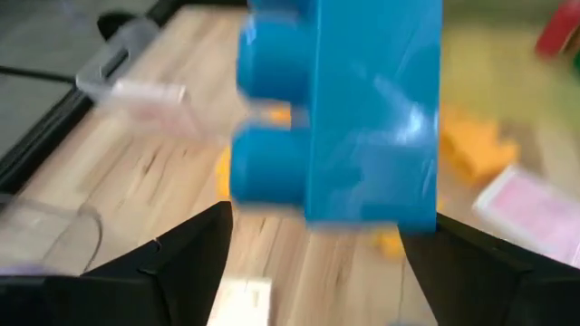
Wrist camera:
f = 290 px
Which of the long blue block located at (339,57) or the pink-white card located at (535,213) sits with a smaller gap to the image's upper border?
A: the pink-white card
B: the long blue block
B

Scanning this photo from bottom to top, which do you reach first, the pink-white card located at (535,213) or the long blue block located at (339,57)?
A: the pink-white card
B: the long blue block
A

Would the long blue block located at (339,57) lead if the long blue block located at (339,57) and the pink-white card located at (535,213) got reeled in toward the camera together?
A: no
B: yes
B

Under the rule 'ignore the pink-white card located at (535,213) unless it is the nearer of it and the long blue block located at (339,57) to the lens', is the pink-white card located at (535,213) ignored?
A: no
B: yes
B

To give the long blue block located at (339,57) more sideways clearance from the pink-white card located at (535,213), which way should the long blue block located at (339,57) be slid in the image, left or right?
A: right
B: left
B

